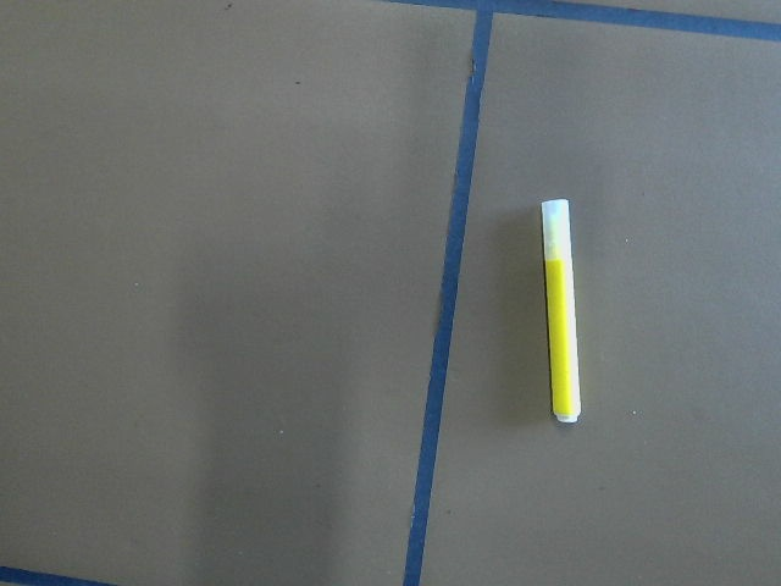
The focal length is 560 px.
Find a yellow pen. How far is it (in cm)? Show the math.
Location: (560, 311)
Edge pixels: (554, 201), (567, 422)
Apparent span = sqrt((567 - 554)**2 + (422 - 201)**2) = 221 px
Physical span ~ 13.2 cm
Distance = focal length * physical span / apparent span = 560 * 13.2 / 221 = 33.4 cm
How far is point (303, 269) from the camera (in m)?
0.353
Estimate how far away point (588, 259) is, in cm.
34.4
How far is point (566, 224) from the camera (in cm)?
33.6
